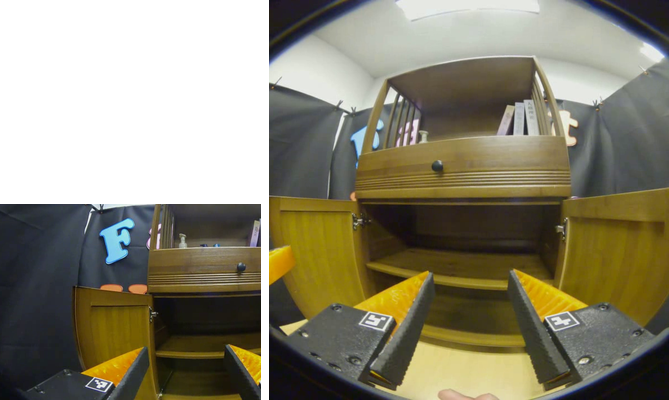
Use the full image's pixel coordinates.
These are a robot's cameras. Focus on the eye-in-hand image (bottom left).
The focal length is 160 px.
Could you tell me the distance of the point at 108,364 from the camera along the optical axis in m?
0.127

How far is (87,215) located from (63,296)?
657 millimetres

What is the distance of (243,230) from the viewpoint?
609mm

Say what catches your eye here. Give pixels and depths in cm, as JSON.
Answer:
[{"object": "wooden shoe cabinet", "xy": [230, 272], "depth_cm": 33.8}, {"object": "small bottle", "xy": [182, 241], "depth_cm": 70.4}]

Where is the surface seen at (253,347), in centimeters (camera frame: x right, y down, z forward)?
(37.3, 19.0, 36.1)

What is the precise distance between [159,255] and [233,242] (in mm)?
579

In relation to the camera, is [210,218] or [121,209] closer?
[210,218]

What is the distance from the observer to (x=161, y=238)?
54.7 centimetres

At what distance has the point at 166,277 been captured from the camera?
42.0 cm

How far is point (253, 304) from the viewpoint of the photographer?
568 millimetres

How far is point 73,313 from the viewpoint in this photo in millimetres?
245

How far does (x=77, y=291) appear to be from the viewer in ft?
0.803

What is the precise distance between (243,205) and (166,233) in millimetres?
459

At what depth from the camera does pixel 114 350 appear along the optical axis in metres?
0.326

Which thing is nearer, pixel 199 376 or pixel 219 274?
pixel 219 274

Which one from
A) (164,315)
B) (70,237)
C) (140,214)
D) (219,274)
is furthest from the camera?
(140,214)

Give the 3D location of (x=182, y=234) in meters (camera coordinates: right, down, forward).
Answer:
(0.256, -0.412, 0.706)

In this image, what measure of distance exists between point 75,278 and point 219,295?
816 millimetres
